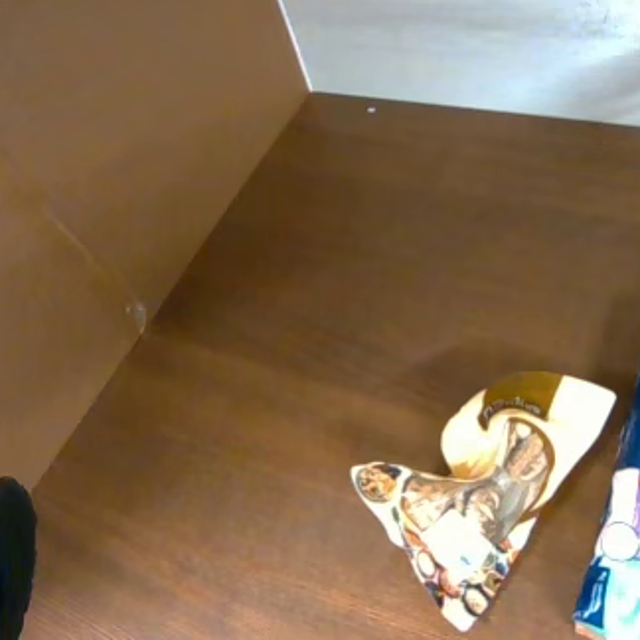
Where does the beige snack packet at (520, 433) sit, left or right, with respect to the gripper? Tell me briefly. Right, no doubt.
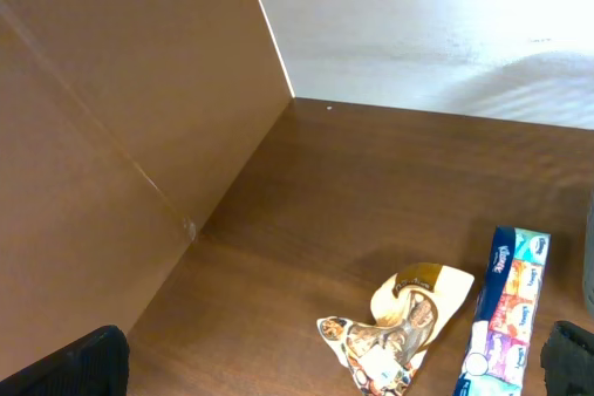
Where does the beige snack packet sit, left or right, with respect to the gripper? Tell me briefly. Right, no doubt.
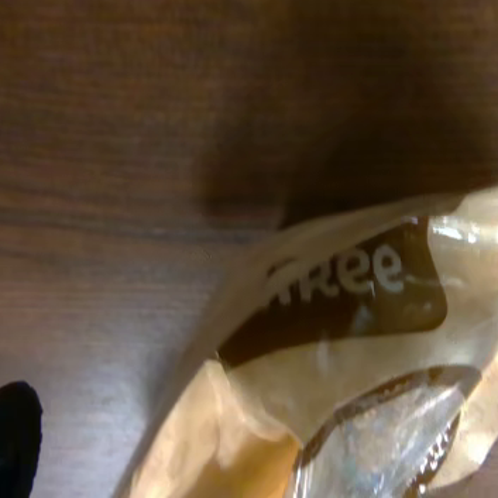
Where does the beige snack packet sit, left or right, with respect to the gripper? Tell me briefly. Right, no doubt.
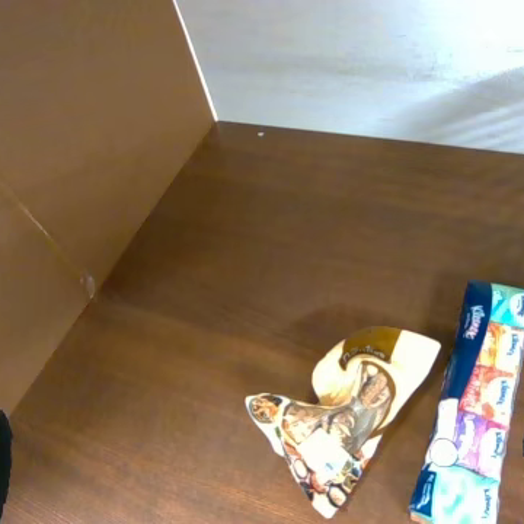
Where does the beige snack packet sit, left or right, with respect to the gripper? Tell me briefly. Right, no doubt.
